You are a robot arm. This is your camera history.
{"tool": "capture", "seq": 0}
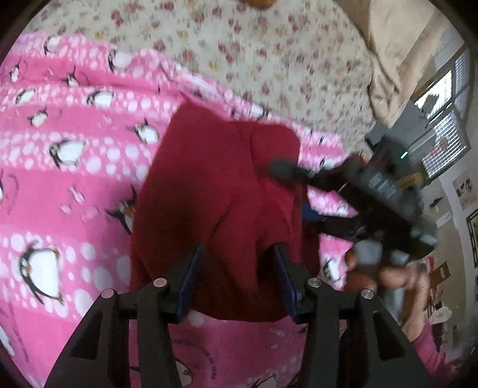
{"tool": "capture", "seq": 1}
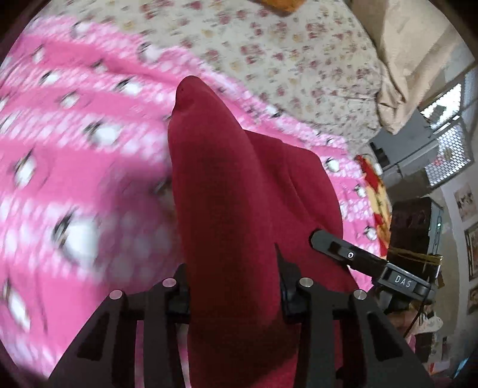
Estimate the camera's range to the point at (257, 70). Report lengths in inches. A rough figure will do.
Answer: 14 in
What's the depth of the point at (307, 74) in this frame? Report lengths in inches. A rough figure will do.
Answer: 16 in
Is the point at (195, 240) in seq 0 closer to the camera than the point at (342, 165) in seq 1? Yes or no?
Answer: yes
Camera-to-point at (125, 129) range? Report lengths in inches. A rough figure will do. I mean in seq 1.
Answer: 8 in
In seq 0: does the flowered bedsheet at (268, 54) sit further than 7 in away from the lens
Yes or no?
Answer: yes
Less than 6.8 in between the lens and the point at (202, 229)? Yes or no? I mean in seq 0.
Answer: yes
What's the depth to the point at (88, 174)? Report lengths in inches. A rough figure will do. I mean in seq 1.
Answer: 6 in
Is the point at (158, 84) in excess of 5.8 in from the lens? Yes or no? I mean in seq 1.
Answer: yes
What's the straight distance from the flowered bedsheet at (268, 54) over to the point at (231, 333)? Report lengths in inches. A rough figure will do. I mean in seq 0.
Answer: 21 in
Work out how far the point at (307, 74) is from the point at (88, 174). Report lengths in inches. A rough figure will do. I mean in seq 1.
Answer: 22 in
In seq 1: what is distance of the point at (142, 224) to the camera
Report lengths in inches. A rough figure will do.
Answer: 6 in
